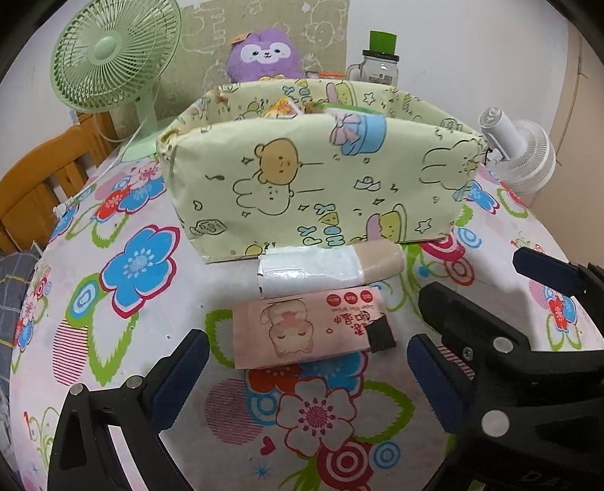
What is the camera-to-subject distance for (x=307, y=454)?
0.279 feet

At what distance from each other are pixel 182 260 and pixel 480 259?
251 mm

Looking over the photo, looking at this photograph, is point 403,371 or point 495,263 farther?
point 495,263

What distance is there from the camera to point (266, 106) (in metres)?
0.213

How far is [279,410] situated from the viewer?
102 mm

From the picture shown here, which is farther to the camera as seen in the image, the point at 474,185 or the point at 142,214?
the point at 474,185

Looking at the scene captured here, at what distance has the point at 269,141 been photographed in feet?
0.322

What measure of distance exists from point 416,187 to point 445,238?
8.4cm

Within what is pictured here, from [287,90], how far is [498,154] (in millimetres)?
674

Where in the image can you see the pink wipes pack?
[310, 328]

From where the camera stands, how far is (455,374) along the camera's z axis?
0.057 m

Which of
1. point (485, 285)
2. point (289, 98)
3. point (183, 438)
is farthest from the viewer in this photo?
point (289, 98)

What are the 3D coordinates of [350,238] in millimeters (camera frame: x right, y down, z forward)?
(32, -5, 159)

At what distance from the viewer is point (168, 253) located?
0.575 ft

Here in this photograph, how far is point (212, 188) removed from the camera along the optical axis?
11.1 centimetres

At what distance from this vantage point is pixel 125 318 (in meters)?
0.134

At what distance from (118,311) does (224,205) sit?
0.121 metres

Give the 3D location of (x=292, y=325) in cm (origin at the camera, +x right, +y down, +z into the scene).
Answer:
(-0.5, 4.4, 12.5)
